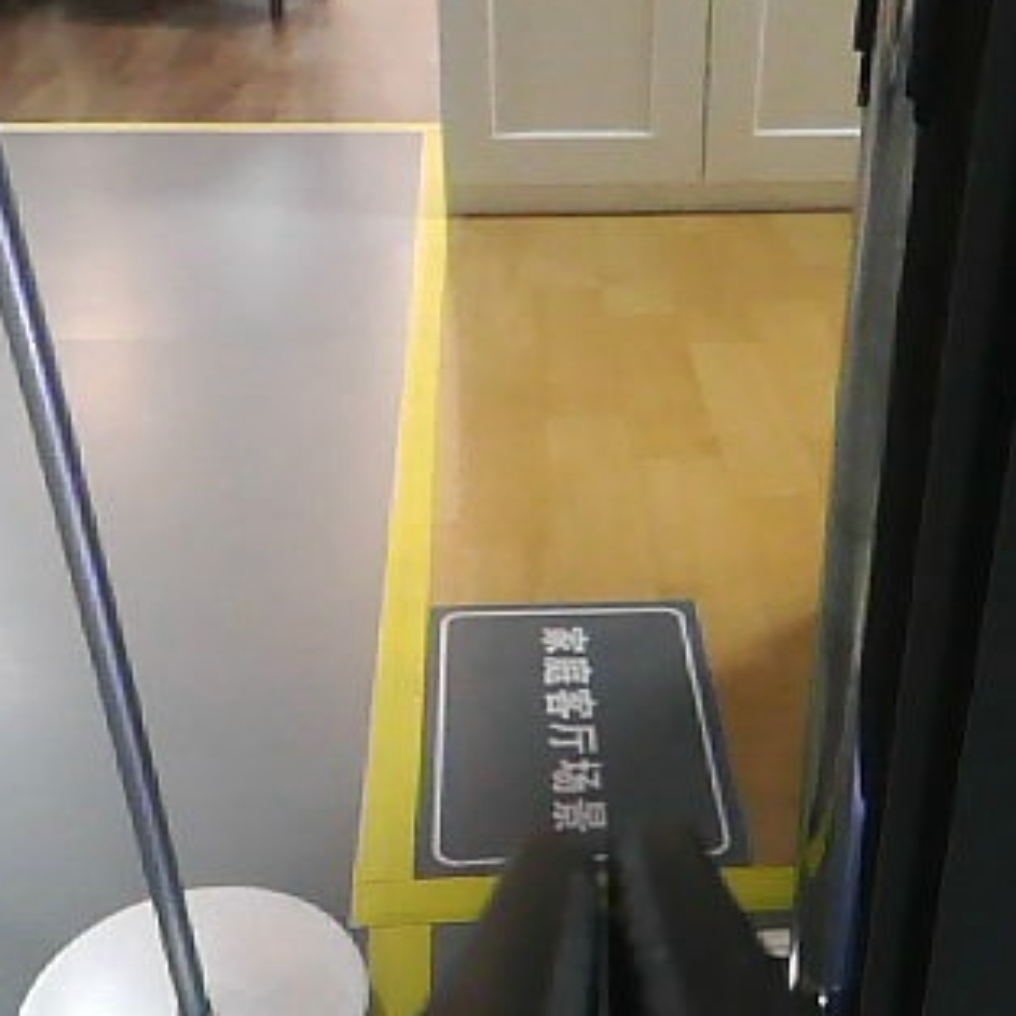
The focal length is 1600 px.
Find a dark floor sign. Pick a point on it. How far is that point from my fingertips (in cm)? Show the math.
Where the fingertips would meet: pixel (604, 938), depth ≈ 12.0 cm
Dark floor sign: pixel (574, 723), depth ≈ 169.1 cm
Ahead = object depth − fingertip depth = 169.1 − 12.0 = 157.1 cm
Right of the fingertips ≈ -2.9 cm
Down from the fingertips ≈ 16.7 cm
Distance = √(ahead² + right² + down²) = √(157.1² + (-2.9)² + 16.7²) = 158.0 cm
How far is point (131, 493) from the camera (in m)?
2.148
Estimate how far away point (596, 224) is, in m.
3.034
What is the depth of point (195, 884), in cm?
149.9
